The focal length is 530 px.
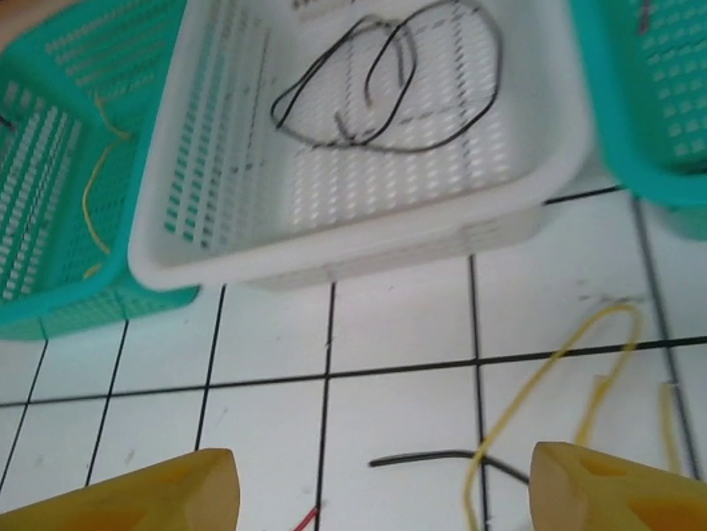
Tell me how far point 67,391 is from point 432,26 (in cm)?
43.7

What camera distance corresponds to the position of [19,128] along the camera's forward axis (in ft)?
1.814

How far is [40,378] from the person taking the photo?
472 millimetres

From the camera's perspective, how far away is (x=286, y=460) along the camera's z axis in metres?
0.331

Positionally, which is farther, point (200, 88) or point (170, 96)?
point (200, 88)

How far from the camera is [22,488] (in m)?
0.421

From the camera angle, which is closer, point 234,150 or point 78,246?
point 234,150

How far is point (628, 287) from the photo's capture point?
0.286 m

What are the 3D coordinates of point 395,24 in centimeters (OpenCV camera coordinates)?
(3.7, -21.1, 46.6)

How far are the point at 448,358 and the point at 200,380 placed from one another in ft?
0.619

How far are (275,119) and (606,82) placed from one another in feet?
0.980

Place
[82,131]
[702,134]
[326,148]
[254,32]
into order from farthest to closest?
[82,131]
[254,32]
[326,148]
[702,134]

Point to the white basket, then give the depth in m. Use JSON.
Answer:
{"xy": [343, 243], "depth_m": 0.253}

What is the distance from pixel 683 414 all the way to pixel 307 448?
210 millimetres

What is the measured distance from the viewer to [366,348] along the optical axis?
34.1cm

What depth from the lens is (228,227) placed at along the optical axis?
0.381 meters

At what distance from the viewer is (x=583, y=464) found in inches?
3.07

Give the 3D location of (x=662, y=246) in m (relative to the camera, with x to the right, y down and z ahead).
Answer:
(0.173, -0.011, 0.288)
